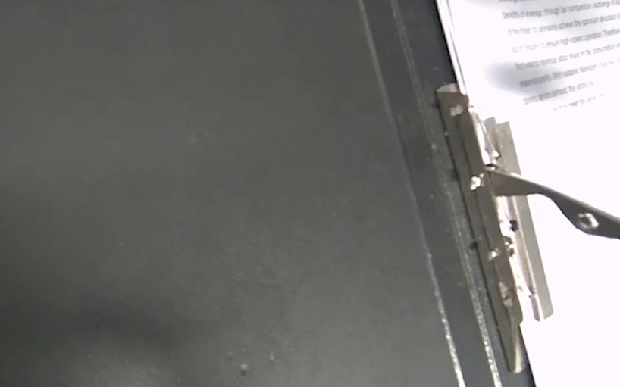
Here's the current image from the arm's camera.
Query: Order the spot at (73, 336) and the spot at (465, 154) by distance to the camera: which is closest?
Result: spot at (73, 336)
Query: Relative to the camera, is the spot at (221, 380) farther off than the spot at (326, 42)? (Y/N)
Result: N.
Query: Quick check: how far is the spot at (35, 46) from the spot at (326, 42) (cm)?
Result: 8.6
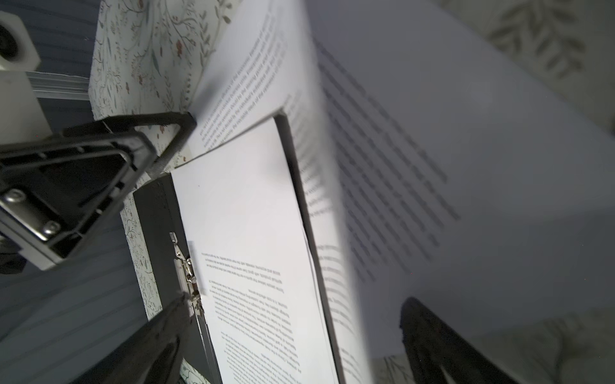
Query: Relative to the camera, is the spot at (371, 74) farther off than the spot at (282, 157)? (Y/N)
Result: N.
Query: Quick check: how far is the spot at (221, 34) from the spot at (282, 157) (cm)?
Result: 10.4
